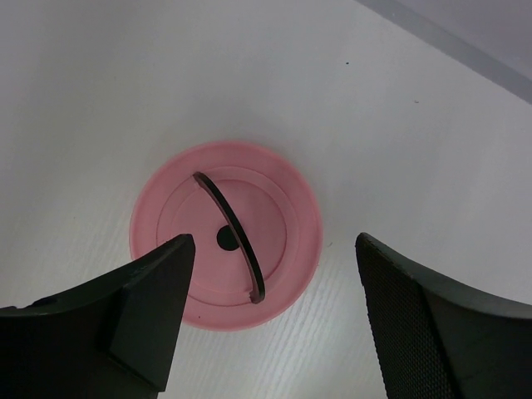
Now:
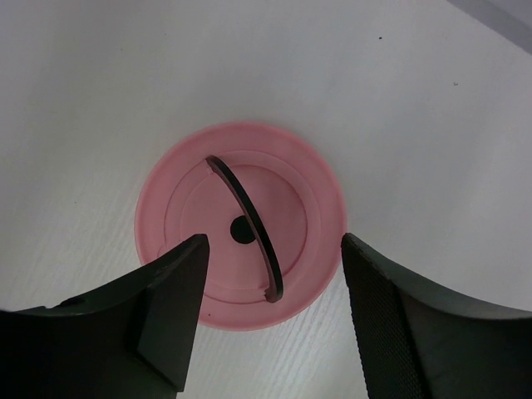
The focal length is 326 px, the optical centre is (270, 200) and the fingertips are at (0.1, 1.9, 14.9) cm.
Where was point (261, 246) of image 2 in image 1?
[244, 252]
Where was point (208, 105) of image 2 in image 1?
[195, 126]
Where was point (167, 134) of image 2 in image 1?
[158, 152]
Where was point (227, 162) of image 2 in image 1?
[212, 177]
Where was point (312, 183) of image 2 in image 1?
[290, 196]
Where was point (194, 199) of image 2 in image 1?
[183, 211]
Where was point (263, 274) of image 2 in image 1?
[247, 278]
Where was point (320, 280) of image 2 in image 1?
[299, 283]
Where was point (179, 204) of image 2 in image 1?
[170, 216]
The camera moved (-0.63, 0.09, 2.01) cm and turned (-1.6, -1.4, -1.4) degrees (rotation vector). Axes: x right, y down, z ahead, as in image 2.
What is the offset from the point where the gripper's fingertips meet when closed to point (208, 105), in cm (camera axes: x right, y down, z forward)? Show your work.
Match in image 1: (195, 126)
Lens distortion: small
With the camera's turn undone = (195, 126) rotated by (1.6, 1.4, 1.4) degrees = (205, 115)
Disparity in y = 115 - 105 = 10 px
Pixels from centre = 115 - 200 = -85 px
Depth = (focal length × move down - pixels from centre × move ahead) / disparity = (326 × 0.09 - (-85) × 2.01) / 10 = (29.34 - (-170.85)) / 10 = 200.19 / 10 = 20.0 cm
Right of the camera = (x - centre x) × depth / focal length = (208 - 270) × 20.0 / 326 = -3.8 cm
Down from the camera = (y - centre y) × depth / focal length = (105 - 200) × 20.0 / 326 = -5.8 cm
From the fingertips = (right, down, depth) - fingertips = (-3.8, -5.8, 20.0) - (0.1, 1.9, 14.9) = (-3.9, -7.7, 5.1) cm
Between the fingers? no
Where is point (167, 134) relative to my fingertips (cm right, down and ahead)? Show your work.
Match in image 1: (158, 152)
Lens distortion: small
With the camera's turn undone = (158, 152) rotated by (1.6, 1.4, 1.4) degrees = (168, 140)
Disparity in y = 140 - 134 = 6 px, too small to triangulate
Depth by eye ≈ 19.2 cm
Right of the camera = (x - centre x) × depth / focal length = (167 - 270) × 19.2 / 326 = -6.1 cm
Down from the camera = (y - centre y) × depth / focal length = (134 - 200) × 19.2 / 326 = -3.9 cm
From the fingertips = (right, down, depth) - fingertips = (-6.1, -3.9, 19.2) - (0.1, 1.9, 14.9) = (-6.2, -5.8, 4.3) cm
Between the fingers? no
